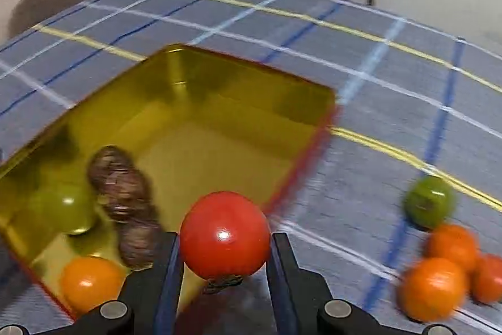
Should I tell a person facing the camera to turn to their left from the red tomato at pixel [224, 235] to find the green fruit at pixel [429, 202]?
Yes
If the red tomato at pixel [224, 235] slides left in the image, does the sideways gap between it and the red fruit at pixel [492, 282] get smaller?
No
If the green fruit at pixel [429, 202] were picked up and set down right beside the red tomato at pixel [224, 235], would it have moved mostly away from the camera or toward the camera?
Toward the camera
Scrolling through this picture from its lower end, which of the red fruit at pixel [492, 282] or the green fruit at pixel [429, 202] do you come across first?
The red fruit
Taking x to grow rightward, would the offset dx = x_object - x_centre for the green fruit at pixel [429, 202] be negative or positive?
Positive
If this photo were rotated a quarter turn anticlockwise, which part would the red fruit at pixel [492, 282] end up in, bottom or top?
Top
